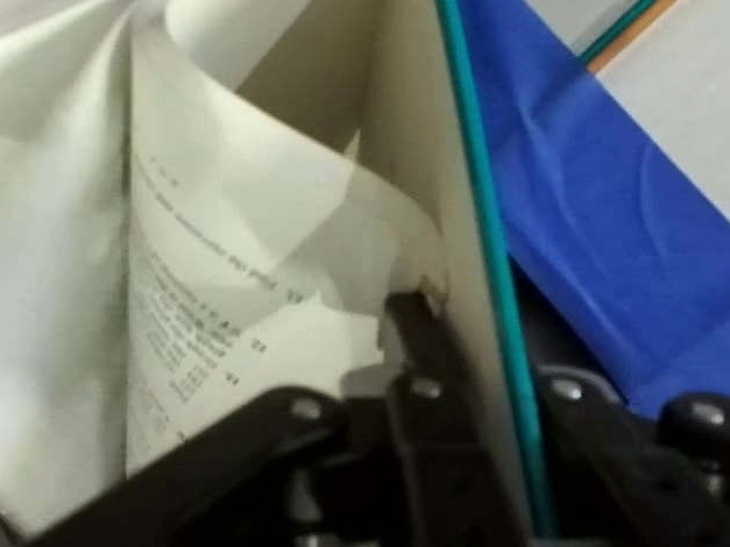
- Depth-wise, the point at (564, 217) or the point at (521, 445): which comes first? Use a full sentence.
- Of the point at (564, 217) and the point at (521, 445), nearest the camera position is the point at (521, 445).
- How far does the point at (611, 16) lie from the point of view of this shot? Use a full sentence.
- The point at (611, 16) lies at roughly 23.8 cm from the camera.
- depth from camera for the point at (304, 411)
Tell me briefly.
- The depth of the point at (304, 411) is 12.0 cm.
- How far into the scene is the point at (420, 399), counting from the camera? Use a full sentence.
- Relative to the camera, the point at (420, 399) sits at a depth of 12.6 cm.
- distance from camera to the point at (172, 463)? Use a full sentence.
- In this image, the depth of the point at (172, 463) is roughly 10.7 cm.
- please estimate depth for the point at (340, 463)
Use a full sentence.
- Along the camera's viewing axis, the point at (340, 463) is 12.0 cm out.
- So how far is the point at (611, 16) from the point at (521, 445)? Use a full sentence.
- Measured in 3D, the distance from the point at (611, 16) to the point at (521, 445) is 15.2 cm.
